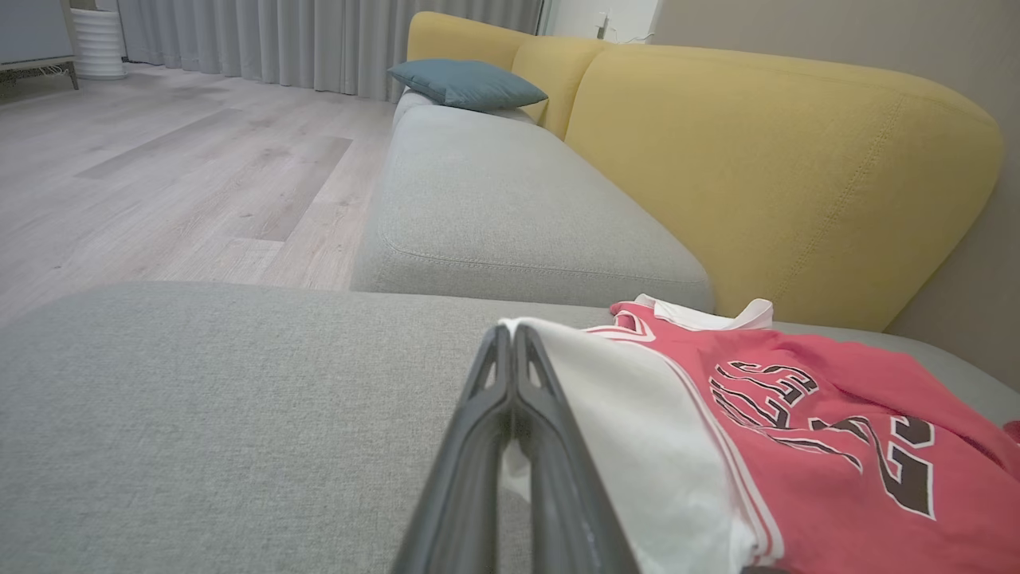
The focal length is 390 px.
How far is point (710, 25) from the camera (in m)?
1.21
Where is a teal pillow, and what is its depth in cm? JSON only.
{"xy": [468, 84], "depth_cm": 141.3}
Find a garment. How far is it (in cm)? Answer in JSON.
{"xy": [869, 471], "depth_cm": 21.9}
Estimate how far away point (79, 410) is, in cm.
19.9
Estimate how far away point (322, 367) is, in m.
0.26
